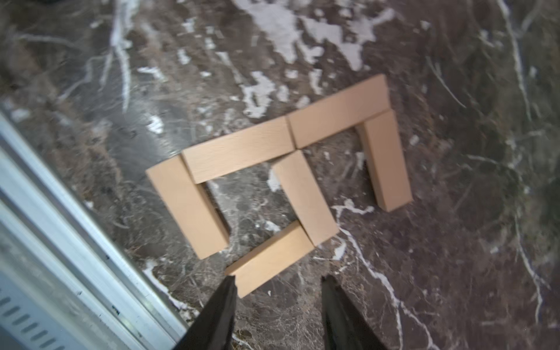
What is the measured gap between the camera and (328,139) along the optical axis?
0.189 m

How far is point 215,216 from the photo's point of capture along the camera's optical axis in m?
0.186

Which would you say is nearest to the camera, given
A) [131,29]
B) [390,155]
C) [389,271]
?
[131,29]

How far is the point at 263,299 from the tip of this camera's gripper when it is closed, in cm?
14.9

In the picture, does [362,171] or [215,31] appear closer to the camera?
[215,31]

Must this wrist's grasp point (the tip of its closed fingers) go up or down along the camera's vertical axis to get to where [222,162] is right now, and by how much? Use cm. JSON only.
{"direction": "up", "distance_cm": 6.1}

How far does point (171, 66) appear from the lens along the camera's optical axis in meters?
0.157

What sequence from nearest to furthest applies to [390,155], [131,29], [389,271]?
[131,29] < [390,155] < [389,271]

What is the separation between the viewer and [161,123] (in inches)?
6.55

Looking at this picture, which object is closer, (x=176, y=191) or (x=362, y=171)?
(x=176, y=191)

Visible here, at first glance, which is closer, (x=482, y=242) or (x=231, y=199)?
(x=231, y=199)

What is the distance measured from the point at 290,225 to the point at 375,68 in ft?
0.523

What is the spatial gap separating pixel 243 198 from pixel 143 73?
12.7cm

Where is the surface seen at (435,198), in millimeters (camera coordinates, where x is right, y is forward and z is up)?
(177, 219, -24)

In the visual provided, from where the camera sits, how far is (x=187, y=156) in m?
0.162

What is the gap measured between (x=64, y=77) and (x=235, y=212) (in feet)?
0.542

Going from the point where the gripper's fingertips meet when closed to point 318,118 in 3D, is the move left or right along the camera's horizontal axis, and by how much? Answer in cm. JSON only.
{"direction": "right", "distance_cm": 3.4}

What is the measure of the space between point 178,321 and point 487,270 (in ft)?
1.265

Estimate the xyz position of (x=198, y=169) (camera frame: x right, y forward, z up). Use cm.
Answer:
(-6.7, 16.6, 0.5)

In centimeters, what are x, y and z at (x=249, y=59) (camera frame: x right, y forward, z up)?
(-2.4, 16.3, 9.0)

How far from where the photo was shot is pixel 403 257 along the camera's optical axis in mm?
232

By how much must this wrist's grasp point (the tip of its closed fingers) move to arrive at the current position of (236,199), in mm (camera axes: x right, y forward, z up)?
(-41, 97, 28)

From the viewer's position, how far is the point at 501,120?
0.680 ft

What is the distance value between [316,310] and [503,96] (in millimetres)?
294

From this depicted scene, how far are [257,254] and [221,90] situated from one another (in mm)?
145

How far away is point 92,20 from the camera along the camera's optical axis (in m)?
0.142

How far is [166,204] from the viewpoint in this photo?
0.169 metres
